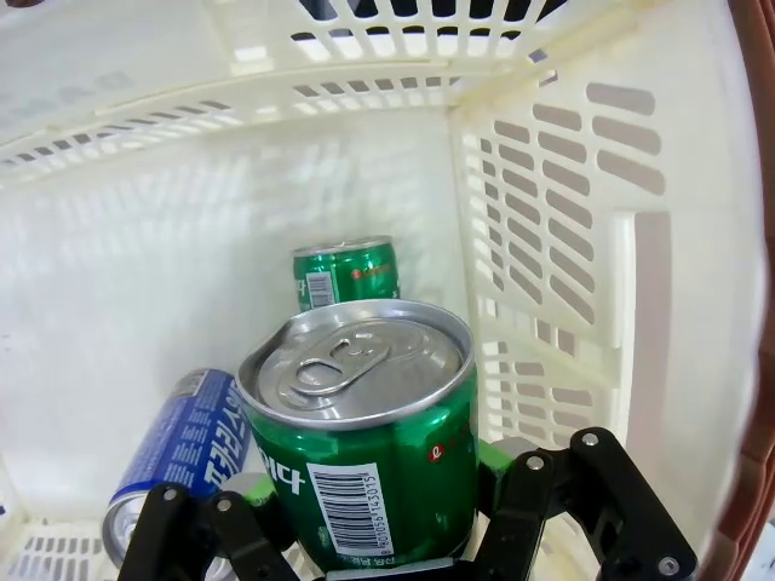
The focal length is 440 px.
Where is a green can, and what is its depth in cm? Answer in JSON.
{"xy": [359, 392], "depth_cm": 10.2}
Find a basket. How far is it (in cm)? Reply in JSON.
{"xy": [552, 154], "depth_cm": 15.3}
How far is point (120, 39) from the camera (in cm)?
7.7
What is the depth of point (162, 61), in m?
0.10
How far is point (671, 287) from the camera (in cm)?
10.7
